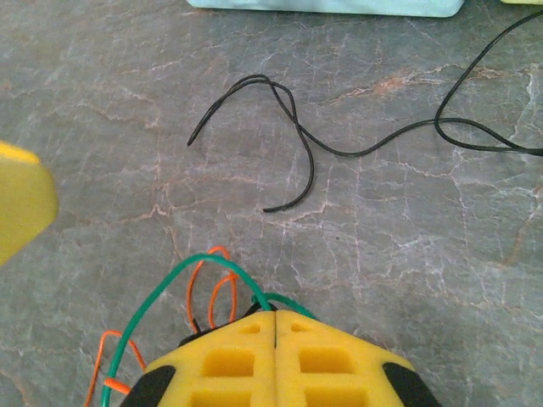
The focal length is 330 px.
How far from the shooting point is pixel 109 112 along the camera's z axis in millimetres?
255

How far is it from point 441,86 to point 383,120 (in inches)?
1.27

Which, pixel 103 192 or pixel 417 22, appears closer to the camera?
pixel 417 22

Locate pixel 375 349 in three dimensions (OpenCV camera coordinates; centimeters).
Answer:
(2.1, 3.1, 6.9)

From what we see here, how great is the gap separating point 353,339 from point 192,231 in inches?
5.20

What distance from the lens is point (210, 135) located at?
0.21 m

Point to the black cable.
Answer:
(299, 128)

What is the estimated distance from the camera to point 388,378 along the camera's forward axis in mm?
59

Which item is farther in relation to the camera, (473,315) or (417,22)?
(417,22)

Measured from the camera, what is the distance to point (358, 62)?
186mm

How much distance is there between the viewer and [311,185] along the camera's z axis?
0.558ft

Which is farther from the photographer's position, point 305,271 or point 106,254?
point 106,254

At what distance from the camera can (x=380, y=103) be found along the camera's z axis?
17.2 centimetres

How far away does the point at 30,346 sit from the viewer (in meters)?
0.20

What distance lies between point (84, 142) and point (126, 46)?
0.301ft

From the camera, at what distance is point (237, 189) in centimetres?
18.6

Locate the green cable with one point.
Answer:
(175, 271)

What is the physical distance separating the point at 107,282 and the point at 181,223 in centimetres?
5.9

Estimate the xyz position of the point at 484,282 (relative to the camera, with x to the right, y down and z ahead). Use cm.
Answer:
(8.1, 3.2, 12.8)
